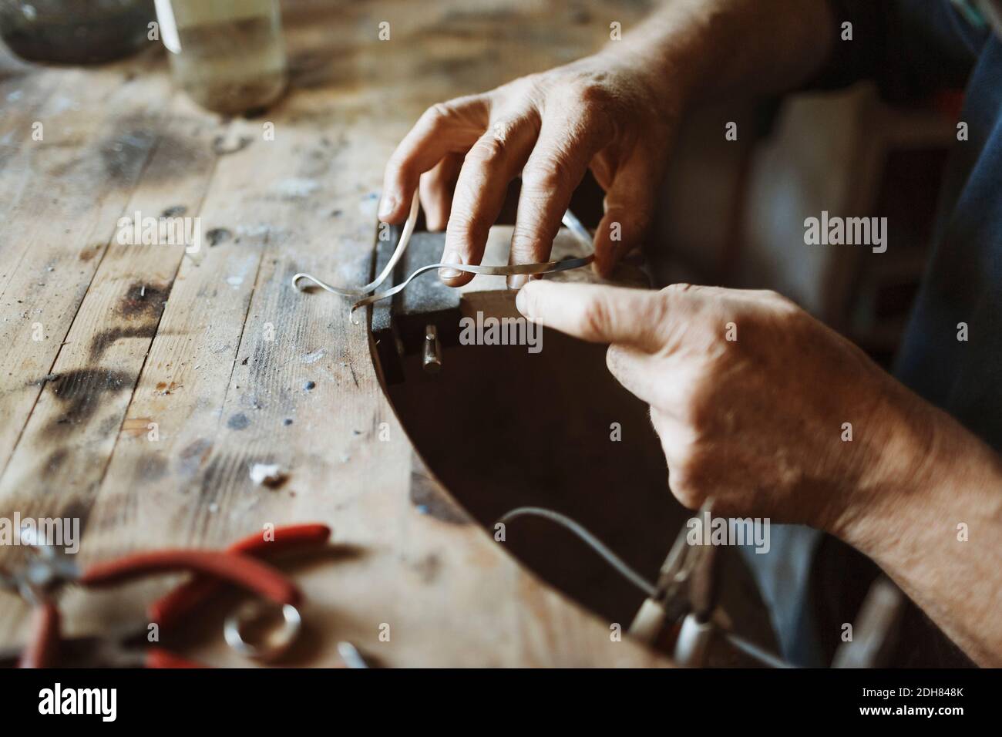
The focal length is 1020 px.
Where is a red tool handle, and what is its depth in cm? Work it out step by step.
Pixel: (199, 563)
Endpoints: (84, 572), (299, 590)
Apparent size = sqrt((299 - 84)^2 + (590 - 572)^2) = 216 px
Physical size: about 6.3 cm
Depth = focal length * physical size / apparent size = 1020 * 6.3 / 216 = 29.8 cm
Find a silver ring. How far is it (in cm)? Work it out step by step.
Pixel: (257, 614)
Endpoints: (223, 633), (300, 627)
Apparent size = sqrt((300 - 223)^2 + (633 - 627)^2) = 77 px
Physical size: about 2.2 cm
Depth = focal length * physical size / apparent size = 1020 * 2.2 / 77 = 29.1 cm
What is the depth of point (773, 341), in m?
0.347
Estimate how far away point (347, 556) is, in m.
0.311
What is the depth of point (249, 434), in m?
0.347
